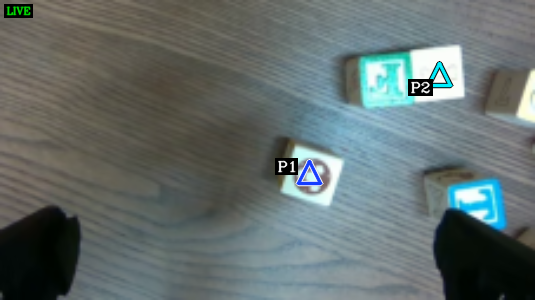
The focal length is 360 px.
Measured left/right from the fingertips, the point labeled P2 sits 4.5 inches to the right.
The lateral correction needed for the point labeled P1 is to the right.
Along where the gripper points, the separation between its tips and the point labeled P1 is 4.0 inches.
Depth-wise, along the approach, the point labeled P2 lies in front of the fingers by 4.9 inches.
